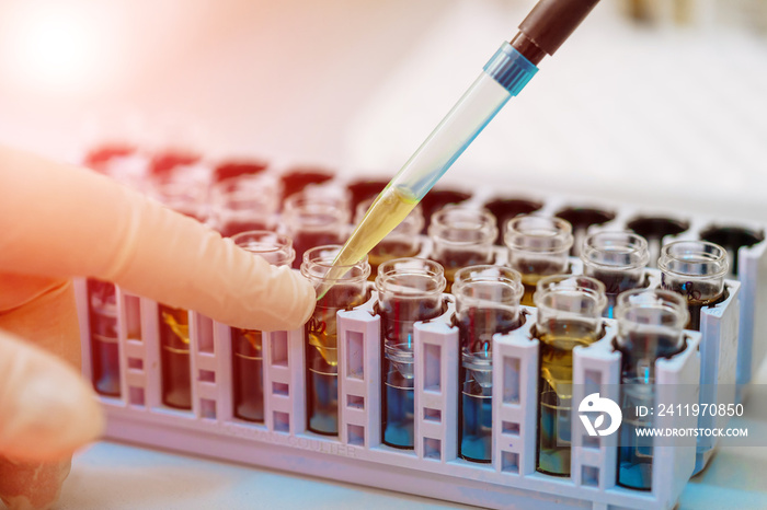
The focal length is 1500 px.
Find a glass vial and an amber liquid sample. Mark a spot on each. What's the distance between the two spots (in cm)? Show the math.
Glass vial: at (638, 372), depth ≈ 27.8 cm
Amber liquid sample: at (558, 393), depth ≈ 28.5 cm
Gap in the image plane ≈ 1.5 cm
Depth gap = 28.5 − 27.8 = 0.7 cm
Straight-line distance = √(gap in the image plane² + depth gap²) = √(1.5² + 0.7²) = 1.7 cm
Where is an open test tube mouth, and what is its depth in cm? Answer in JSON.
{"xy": [462, 227], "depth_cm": 33.0}
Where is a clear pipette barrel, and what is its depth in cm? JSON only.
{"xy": [439, 151], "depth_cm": 29.0}
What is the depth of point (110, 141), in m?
0.396
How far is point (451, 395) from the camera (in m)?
0.287
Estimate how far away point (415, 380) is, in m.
0.288
